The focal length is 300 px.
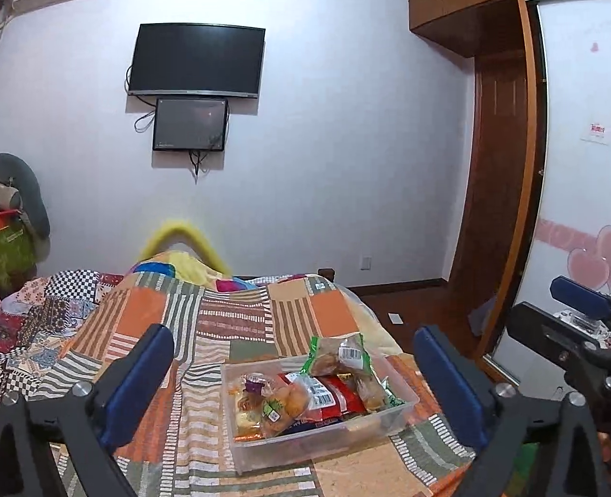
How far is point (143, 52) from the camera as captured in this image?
3.722 ft

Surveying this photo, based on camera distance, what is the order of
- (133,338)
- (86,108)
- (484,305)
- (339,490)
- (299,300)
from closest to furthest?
(339,490) → (133,338) → (299,300) → (86,108) → (484,305)

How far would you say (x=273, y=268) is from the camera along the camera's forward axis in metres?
1.862

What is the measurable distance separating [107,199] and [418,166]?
2052mm

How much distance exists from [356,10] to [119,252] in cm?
214.4

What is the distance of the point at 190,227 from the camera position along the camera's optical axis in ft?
5.211

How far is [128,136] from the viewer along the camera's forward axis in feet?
4.327

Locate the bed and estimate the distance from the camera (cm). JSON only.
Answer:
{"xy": [342, 476], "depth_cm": 29.2}

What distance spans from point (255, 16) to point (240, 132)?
2.424 ft

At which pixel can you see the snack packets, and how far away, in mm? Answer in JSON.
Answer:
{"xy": [318, 393], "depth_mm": 360}

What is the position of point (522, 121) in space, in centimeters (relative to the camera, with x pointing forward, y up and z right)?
(149.4, 85.4, 149.9)

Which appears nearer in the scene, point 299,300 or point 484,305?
point 299,300

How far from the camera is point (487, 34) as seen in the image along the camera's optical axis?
1.309 meters

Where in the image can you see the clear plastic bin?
(275, 454)

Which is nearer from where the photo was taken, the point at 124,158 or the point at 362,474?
the point at 362,474

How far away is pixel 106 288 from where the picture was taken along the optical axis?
0.920 metres

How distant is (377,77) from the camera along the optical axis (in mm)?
1675

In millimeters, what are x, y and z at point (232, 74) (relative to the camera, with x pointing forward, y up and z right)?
(1345, 922, -382)

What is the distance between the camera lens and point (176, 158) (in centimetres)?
145.5

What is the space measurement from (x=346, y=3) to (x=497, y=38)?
1.062m
